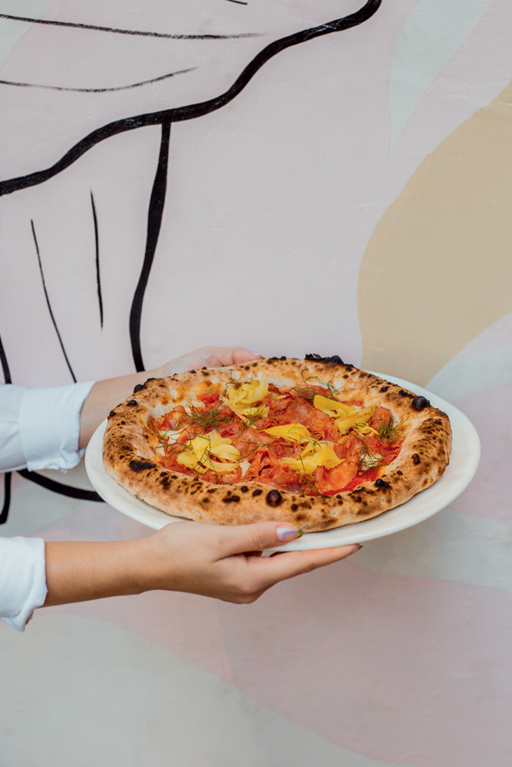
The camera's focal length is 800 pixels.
Estimate the camera's range to the white ceramic plate near (346, 532). Give it in inches. -> 22
Please tell me the depth of the pizza crust near (259, 496) as seen from the camera. Give it in inches. -> 23
What is the direct line distance between the pizza near (275, 443) and the white ceramic plate near (346, 532) (inches)? -> 5
